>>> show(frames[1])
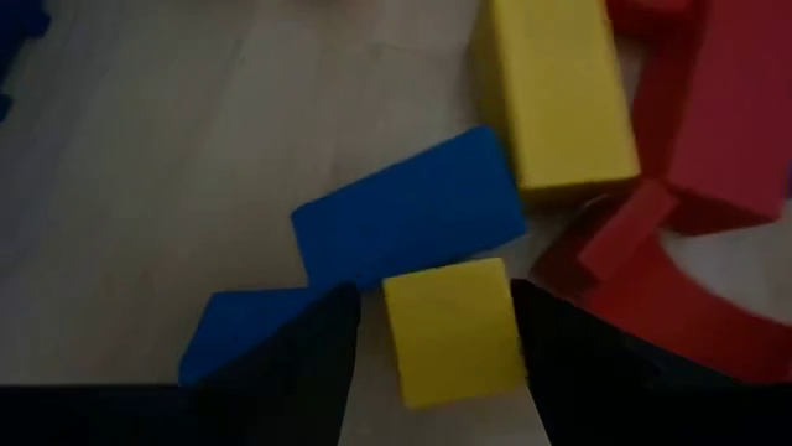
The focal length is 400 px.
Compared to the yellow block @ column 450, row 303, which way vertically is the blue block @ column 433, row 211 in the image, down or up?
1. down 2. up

2.

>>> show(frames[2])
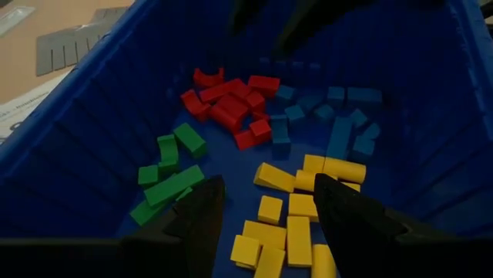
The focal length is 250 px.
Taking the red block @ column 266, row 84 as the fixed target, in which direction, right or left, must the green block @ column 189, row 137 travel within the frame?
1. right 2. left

1.

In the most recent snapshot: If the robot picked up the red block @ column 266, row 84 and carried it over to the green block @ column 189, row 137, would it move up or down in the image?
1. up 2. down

2.

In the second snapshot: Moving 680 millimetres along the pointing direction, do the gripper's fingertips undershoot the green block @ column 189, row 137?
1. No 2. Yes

1.

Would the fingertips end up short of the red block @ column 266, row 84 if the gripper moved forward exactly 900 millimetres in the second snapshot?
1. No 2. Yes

1.

